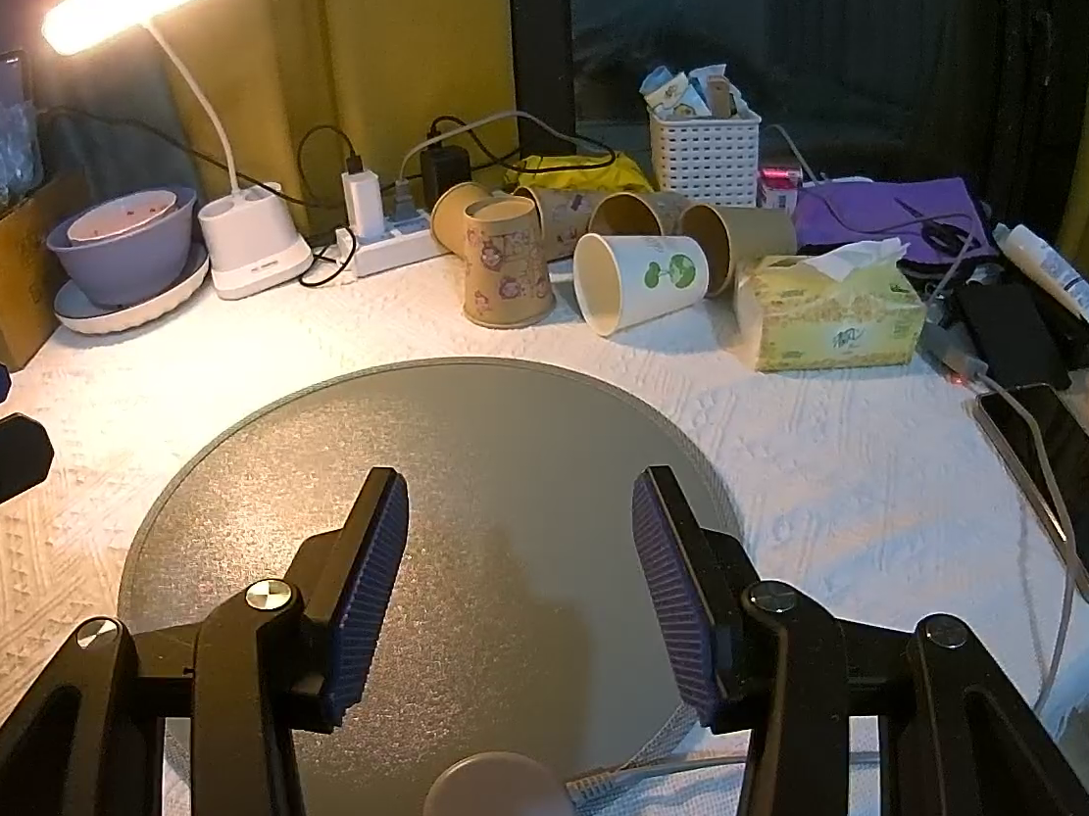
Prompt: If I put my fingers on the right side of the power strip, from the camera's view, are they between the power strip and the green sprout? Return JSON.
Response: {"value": "yes"}

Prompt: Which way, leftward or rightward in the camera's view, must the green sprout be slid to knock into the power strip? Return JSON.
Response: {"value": "leftward"}

